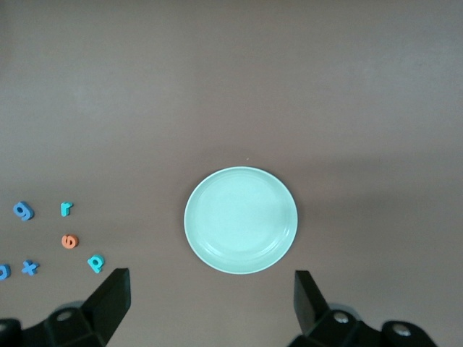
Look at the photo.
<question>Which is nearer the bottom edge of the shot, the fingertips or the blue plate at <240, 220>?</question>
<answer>the fingertips</answer>
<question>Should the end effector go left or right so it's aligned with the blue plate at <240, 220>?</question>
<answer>right</answer>
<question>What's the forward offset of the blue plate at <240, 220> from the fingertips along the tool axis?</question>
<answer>34.0 cm</answer>
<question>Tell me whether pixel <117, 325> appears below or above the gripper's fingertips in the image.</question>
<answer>below</answer>
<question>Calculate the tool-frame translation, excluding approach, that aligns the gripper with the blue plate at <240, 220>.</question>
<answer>right 2.7 cm; down 6.4 cm</answer>
